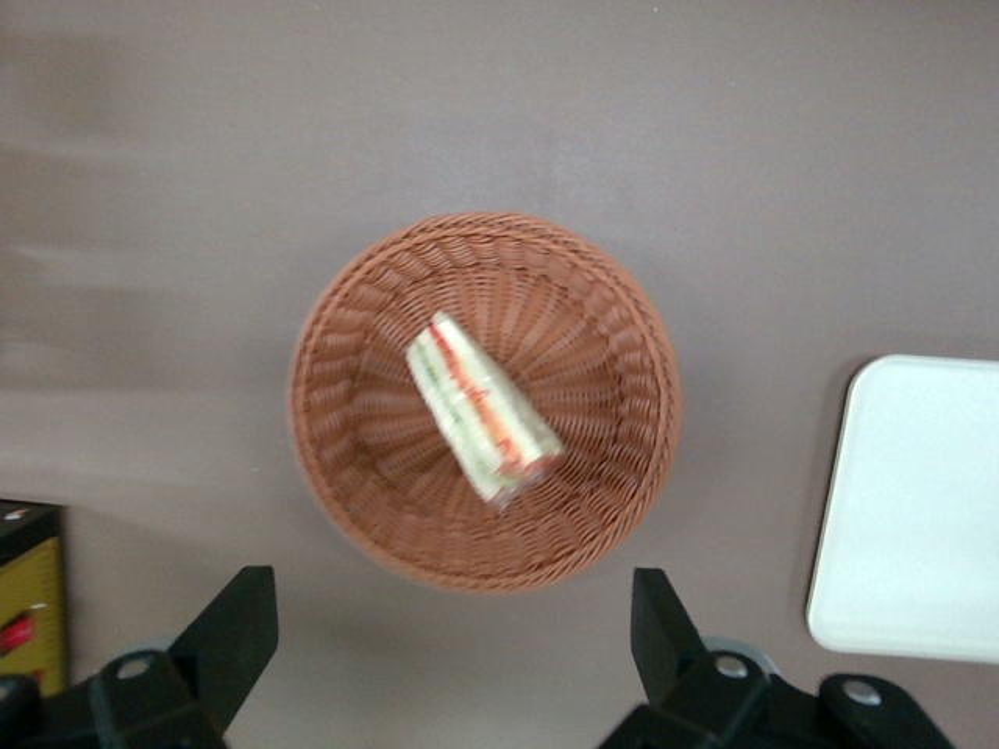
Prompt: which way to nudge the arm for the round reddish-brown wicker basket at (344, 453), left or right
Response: left

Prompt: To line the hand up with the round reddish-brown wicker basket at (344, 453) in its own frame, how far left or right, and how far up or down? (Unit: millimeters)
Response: left 115 millimeters and down 58 millimeters

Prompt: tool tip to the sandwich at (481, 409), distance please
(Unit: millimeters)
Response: approximately 245 millimeters

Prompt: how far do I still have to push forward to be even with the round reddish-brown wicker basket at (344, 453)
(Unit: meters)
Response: approximately 0.321 meters

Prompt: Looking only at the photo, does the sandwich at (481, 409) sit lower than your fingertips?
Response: no

